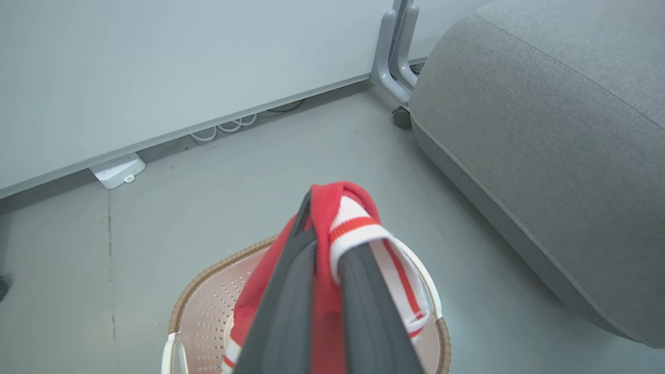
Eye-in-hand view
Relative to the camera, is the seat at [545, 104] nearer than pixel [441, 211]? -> yes
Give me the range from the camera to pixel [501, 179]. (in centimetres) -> 41.0
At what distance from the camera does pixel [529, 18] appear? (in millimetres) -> 359
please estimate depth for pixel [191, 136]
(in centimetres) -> 65.1
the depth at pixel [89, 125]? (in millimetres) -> 448
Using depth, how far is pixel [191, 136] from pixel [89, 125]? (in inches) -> 8.6
